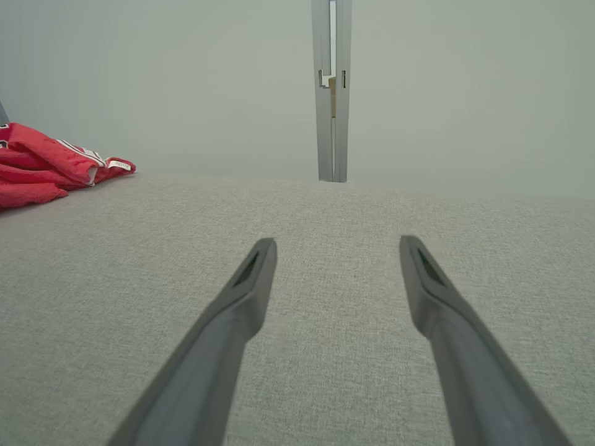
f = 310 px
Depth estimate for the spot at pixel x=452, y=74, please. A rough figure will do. 60 centimetres
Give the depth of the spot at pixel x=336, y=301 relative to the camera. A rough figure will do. 25 centimetres
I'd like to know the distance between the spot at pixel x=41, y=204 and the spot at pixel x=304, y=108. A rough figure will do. 52 centimetres
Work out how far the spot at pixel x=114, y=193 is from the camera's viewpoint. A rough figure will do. 47 centimetres
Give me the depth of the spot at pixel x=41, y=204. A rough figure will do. 46 centimetres
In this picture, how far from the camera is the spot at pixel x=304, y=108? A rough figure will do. 72 centimetres
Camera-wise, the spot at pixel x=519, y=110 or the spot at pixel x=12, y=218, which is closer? The spot at pixel x=12, y=218
